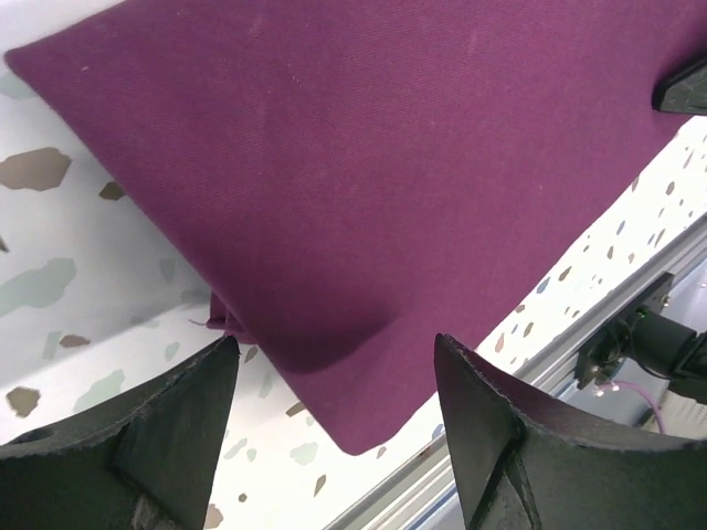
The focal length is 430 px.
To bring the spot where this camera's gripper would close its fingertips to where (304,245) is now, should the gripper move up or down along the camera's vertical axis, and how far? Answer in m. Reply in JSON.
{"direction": "up", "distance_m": 0.032}

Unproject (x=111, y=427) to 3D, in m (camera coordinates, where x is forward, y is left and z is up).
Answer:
(0.074, 0.044, -0.028)

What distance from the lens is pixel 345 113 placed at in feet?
0.422

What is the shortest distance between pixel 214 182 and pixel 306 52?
0.044 metres

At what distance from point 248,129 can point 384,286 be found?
0.075m

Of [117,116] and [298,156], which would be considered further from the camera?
[298,156]

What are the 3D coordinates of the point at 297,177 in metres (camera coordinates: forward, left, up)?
(0.128, 0.019, 0.027)

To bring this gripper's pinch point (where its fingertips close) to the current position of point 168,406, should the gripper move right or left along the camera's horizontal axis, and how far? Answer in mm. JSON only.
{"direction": "left", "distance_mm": 32}

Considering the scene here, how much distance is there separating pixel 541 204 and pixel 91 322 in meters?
0.193

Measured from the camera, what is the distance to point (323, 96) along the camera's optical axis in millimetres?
123

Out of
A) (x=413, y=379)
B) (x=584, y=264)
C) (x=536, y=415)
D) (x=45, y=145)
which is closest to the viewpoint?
(x=536, y=415)

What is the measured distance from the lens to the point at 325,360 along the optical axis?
0.529 feet

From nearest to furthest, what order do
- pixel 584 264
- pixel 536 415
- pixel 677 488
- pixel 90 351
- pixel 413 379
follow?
1. pixel 677 488
2. pixel 536 415
3. pixel 90 351
4. pixel 413 379
5. pixel 584 264

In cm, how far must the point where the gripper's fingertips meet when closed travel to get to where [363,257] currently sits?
3.0

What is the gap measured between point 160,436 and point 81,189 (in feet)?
0.281

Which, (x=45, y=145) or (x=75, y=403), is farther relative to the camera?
(x=75, y=403)

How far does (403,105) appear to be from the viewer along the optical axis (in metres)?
0.138

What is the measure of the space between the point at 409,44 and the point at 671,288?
2.103 ft

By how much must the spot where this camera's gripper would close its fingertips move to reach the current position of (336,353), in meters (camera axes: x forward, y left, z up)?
(0.015, 0.001, -0.008)

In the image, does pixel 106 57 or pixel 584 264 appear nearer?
pixel 106 57

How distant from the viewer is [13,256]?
127 millimetres

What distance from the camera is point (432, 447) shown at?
35.9 cm

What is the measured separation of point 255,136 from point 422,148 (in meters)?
0.059

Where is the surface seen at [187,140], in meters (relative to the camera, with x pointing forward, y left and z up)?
(0.109, 0.044, 0.032)

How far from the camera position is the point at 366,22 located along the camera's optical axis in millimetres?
123

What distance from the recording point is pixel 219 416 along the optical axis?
0.125 metres

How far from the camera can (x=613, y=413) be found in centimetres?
69.7
